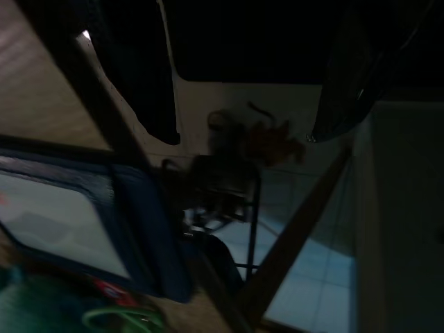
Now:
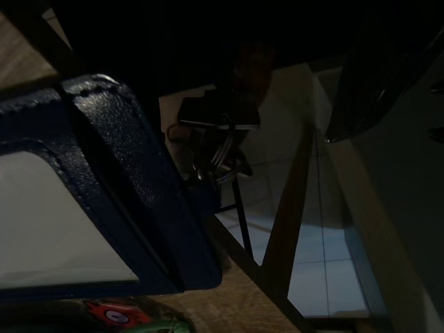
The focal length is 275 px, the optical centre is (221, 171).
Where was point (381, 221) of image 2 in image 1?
[375, 270]
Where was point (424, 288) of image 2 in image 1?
out of view
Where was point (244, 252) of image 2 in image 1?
[226, 270]
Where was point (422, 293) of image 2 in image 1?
out of view
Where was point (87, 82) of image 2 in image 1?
moved
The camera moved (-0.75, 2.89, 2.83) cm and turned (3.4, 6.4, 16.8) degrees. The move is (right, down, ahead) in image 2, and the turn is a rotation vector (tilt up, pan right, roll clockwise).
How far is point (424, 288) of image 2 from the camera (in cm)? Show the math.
Match in image 1: out of view, so can't triangulate
Estimated depth ≈ 25.2 cm
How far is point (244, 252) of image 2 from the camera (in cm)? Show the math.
Match in image 1: (226, 270)
Lens distortion: small
With the camera's turn undone = (226, 270) rotated by (-3.4, -6.4, -16.8) degrees = (227, 287)
Shift in y = 287 - 252 = 35 px
Pixels from centre = 287 - 171 = 116 px
Depth = (focal length * move down - pixels from centre * move ahead) / shift = (275 * 2.89 - 116 * 2.83) / 35 = (794.75 - 328.28) / 35 = 466.47 / 35 = 13.3 cm
